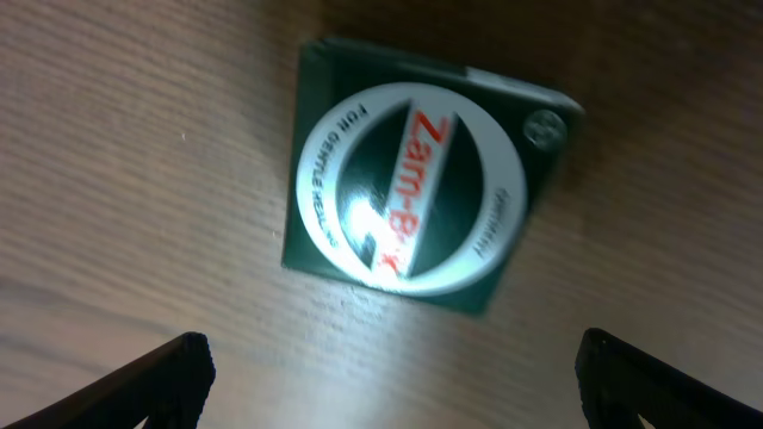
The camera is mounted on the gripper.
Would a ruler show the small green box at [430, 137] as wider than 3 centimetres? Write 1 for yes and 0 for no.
1
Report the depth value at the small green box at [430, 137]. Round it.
The depth is 9 centimetres.
